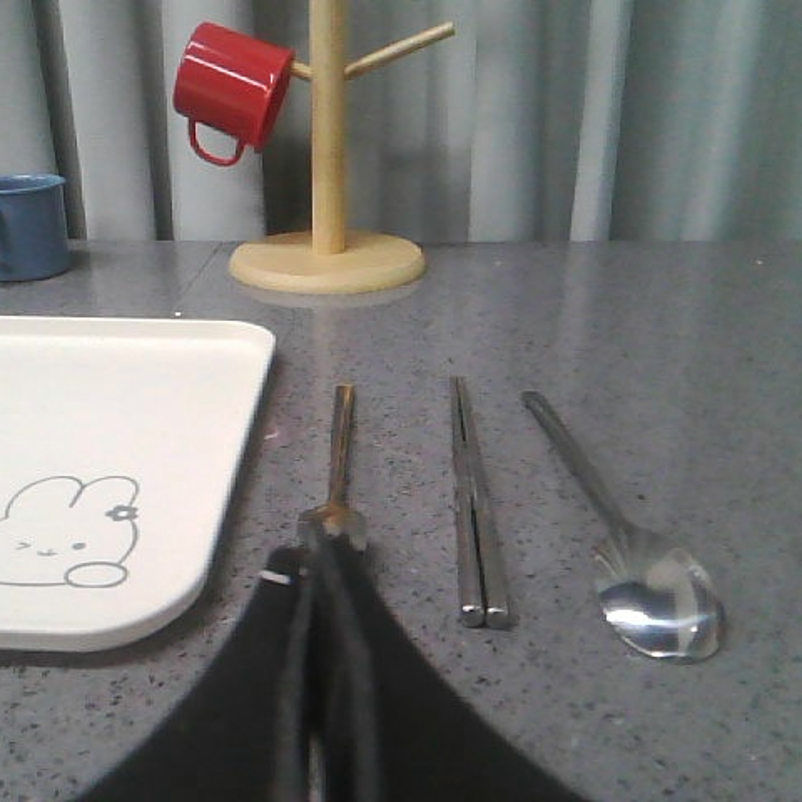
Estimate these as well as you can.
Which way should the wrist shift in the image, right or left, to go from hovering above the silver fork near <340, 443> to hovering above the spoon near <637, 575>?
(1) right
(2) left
(1) right

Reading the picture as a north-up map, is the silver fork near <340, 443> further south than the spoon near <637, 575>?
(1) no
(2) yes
(1) no

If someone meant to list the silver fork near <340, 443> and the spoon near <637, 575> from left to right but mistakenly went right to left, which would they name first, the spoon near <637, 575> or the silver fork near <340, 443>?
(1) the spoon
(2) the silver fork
(1) the spoon

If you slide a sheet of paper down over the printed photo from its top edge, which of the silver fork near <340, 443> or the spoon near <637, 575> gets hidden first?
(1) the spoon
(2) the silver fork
(2) the silver fork

